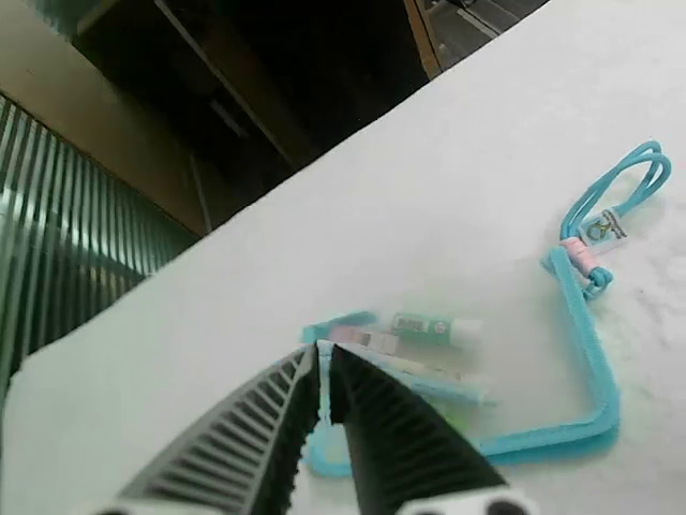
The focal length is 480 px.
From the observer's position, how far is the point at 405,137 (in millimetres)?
496

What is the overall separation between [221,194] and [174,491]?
1.69m

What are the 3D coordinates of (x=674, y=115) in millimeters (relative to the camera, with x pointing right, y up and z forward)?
(248, 107, 361)

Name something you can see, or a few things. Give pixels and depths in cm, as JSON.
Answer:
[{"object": "pouch", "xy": [535, 376], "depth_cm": 32.0}, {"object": "small tube", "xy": [430, 327], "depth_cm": 37.6}]

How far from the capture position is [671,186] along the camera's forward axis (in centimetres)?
33.7

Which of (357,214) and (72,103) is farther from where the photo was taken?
(72,103)

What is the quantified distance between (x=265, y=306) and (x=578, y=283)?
0.928 ft

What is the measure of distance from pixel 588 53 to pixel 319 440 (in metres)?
0.40

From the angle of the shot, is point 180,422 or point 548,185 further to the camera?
point 180,422

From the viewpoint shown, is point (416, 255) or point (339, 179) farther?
point (339, 179)

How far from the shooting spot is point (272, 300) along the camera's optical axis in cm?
48.0

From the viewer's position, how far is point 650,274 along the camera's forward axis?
31.6 centimetres

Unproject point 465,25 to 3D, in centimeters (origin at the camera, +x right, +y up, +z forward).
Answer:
(45.7, 86.8, 181.3)

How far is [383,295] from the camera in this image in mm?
414

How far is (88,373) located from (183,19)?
94.7cm

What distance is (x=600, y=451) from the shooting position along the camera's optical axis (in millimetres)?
281

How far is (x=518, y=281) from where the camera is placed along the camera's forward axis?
0.36 m

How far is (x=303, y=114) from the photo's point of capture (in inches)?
53.89
